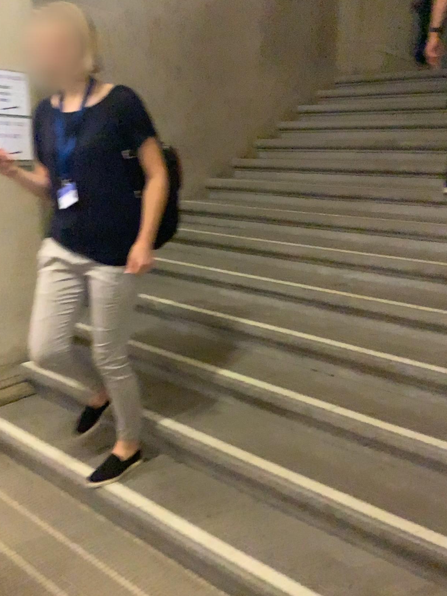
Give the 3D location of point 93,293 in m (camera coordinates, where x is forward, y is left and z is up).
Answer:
(2.20, 0.49, 0.02)

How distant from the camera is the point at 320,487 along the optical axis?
2066 mm

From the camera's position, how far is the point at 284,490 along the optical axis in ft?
7.14

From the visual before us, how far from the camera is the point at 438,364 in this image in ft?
8.23

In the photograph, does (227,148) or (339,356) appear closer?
(339,356)

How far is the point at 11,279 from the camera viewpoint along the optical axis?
3.01m

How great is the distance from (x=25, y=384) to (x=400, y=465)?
6.36ft

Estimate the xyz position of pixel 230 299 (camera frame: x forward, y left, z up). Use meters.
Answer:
(3.34, -0.04, -0.01)

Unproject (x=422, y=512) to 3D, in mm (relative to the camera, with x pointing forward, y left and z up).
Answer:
(1954, -657, -710)

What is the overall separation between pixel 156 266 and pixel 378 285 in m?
1.49

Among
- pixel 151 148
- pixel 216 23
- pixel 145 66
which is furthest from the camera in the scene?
pixel 216 23

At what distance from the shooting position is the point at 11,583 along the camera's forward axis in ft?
6.53

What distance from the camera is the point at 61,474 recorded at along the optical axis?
2474 millimetres

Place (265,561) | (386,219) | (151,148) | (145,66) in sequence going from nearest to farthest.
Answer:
1. (265,561)
2. (151,148)
3. (386,219)
4. (145,66)

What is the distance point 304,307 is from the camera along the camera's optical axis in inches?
120

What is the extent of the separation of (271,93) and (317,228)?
173 centimetres

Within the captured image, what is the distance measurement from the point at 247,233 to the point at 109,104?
6.08ft

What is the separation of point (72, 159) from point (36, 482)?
1.46 metres

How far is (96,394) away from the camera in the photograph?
8.89 ft

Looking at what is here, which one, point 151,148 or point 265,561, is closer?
point 265,561

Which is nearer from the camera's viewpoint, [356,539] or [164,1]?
[356,539]

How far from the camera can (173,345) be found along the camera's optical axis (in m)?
3.10

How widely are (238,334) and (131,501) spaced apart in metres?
1.10
